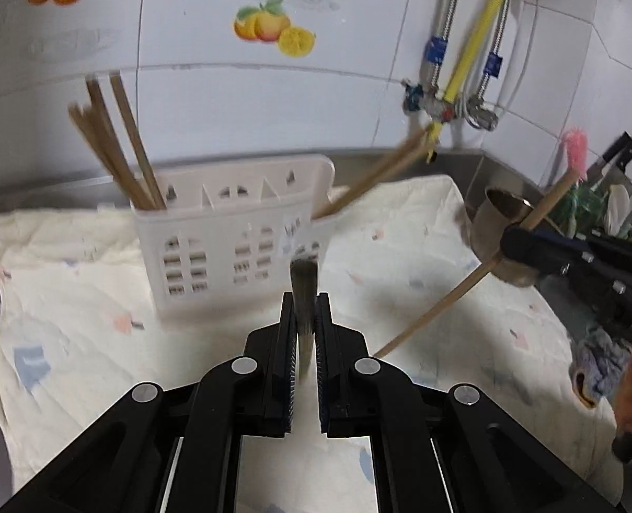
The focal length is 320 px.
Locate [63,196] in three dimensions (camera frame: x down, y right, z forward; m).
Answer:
(-0.055, -0.263, 0.255)

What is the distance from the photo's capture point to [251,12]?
25.9cm

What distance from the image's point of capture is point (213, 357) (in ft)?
0.94

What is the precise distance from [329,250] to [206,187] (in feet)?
0.68

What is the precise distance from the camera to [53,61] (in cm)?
18.7

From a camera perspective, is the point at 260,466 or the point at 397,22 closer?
the point at 260,466

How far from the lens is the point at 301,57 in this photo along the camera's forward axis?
1.056 ft

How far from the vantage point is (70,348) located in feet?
0.78

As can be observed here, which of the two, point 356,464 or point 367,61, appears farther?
point 367,61

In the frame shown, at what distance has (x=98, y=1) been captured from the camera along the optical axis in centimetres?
17.3

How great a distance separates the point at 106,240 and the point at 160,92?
6.61 inches

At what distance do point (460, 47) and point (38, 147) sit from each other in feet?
1.99

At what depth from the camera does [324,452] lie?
0.24 metres

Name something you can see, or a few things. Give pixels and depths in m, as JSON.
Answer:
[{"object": "white plastic utensil holder", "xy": [230, 239], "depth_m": 0.258}, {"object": "pink brush", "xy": [575, 149], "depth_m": 0.438}, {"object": "pale cloth", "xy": [94, 302], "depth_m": 0.285}]

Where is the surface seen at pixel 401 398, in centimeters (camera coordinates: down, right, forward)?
(3.5, 2.1, 7.1)

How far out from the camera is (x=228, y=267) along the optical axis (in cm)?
28.0

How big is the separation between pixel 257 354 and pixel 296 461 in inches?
7.73

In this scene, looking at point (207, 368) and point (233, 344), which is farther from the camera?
point (233, 344)
